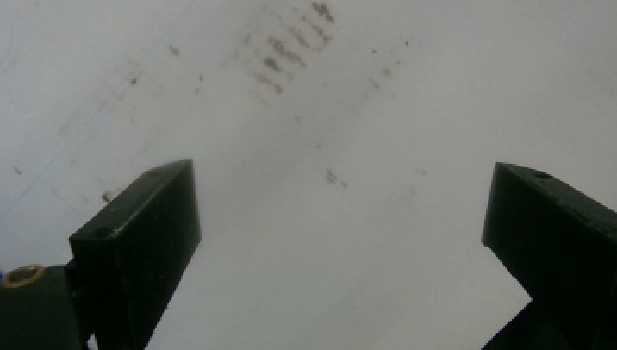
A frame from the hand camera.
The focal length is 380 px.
<question>What's the range from the camera to the spot at (380, 197)? Give it in inches. Return JSON.</question>
<answer>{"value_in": 9.7}</answer>
<question>I need to know if the spot at (273, 107) is closer than 18 in to the camera. Return JSON.</question>
<answer>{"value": true}</answer>
<question>what is distance of the spot at (509, 333) to the camera
Give it in inches. Return JSON.</question>
<answer>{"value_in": 11.7}</answer>
<question>I want to know how far the spot at (509, 333) is from the spot at (292, 181). Give it in inches. Return JSON.</question>
<answer>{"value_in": 8.5}</answer>
